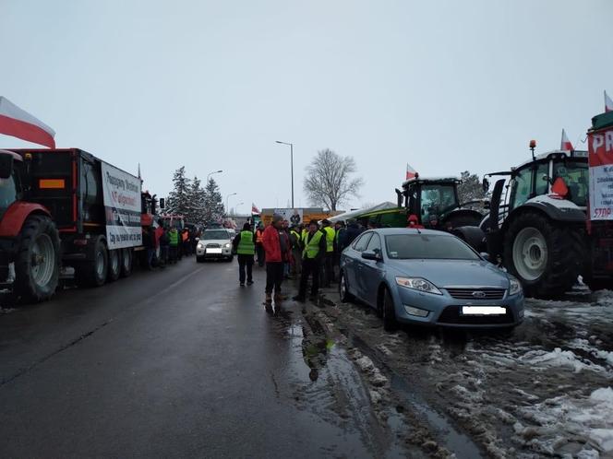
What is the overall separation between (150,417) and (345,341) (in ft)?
9.66

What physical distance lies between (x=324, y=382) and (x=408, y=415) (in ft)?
3.32

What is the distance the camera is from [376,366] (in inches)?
191

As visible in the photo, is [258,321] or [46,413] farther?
[258,321]

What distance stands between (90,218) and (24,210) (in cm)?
340

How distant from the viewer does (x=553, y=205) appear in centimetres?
816

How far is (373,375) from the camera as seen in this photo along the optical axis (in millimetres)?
4555

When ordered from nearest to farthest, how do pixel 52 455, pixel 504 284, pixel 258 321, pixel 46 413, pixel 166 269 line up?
pixel 52 455 → pixel 46 413 → pixel 504 284 → pixel 258 321 → pixel 166 269

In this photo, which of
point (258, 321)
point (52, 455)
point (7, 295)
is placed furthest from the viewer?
point (7, 295)

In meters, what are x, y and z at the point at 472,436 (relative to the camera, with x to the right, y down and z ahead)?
(1.16, 1.45, 3.24)

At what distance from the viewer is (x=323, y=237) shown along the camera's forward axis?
1018 cm

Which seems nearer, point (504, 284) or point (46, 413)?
point (46, 413)

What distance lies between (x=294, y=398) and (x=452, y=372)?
165 centimetres

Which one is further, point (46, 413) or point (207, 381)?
point (207, 381)

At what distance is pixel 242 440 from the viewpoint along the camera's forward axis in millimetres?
3238

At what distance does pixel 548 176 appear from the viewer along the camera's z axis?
894 cm

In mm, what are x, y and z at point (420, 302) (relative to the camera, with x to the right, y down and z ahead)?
(1437, 925, 5855)

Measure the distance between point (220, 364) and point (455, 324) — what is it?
2845 mm

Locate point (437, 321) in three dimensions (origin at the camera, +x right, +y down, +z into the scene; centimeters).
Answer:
(161, 113, 571)

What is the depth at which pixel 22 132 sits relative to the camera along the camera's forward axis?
35.9ft

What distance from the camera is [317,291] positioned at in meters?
10.4

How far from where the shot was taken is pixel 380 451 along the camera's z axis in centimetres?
306

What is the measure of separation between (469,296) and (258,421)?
10.8 ft
